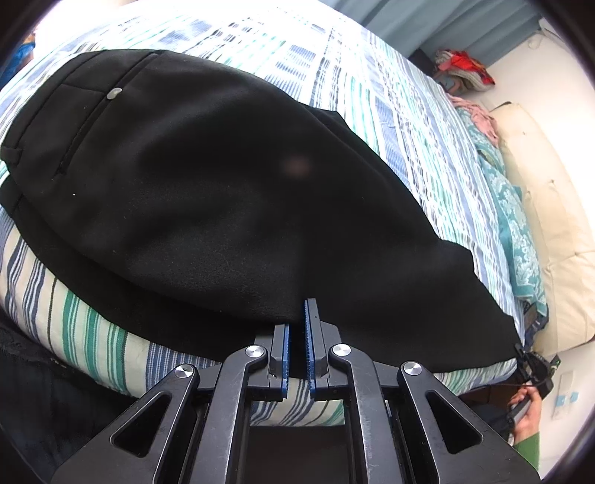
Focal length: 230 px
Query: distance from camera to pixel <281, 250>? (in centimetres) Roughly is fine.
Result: Depth: 14 centimetres.
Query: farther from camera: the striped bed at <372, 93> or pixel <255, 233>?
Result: The striped bed at <372, 93>, I'd say.
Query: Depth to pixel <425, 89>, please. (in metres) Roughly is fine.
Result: Approximately 0.82 metres.
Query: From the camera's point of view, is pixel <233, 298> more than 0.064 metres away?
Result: yes
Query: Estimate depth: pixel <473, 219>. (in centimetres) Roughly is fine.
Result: Depth: 47 centimetres.
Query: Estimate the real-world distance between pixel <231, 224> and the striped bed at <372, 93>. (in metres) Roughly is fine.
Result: Around 0.45 metres.
